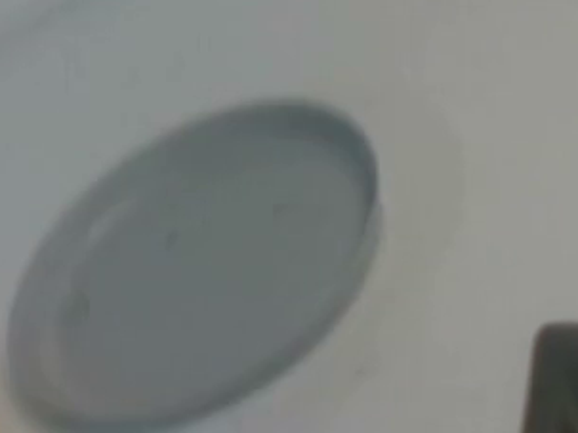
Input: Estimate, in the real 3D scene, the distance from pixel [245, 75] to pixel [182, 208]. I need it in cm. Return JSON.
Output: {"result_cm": 10.7}
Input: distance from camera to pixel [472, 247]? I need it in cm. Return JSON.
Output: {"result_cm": 46.9}
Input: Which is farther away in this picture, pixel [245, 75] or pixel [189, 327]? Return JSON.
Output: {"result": "pixel [245, 75]"}
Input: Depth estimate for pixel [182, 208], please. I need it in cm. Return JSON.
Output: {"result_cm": 58.1}
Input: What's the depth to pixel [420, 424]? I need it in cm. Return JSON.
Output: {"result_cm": 41.8}
